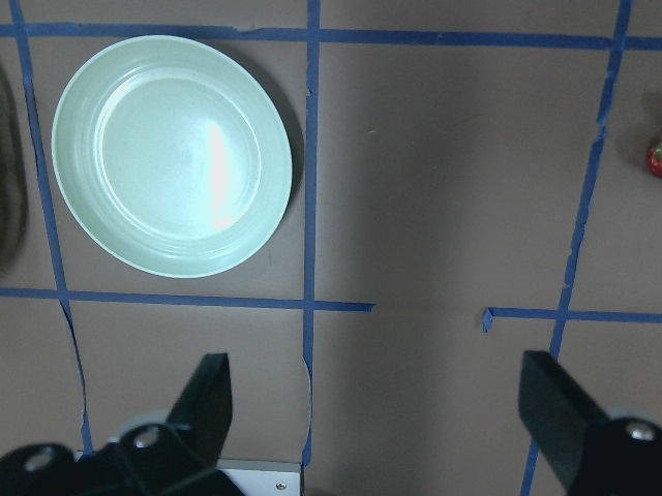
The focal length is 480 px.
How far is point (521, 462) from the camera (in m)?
0.510
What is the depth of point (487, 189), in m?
0.415
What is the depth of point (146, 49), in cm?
36.9
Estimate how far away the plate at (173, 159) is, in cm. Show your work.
Physical span ≈ 19.6 cm
Edges: (81, 67), (261, 246)
Apparent span = √((261 − 81)² + (246 − 67)²) = 254 px
Depth = focal length × physical span / apparent span = 480 × 19.6 / 254 = 37.0 cm
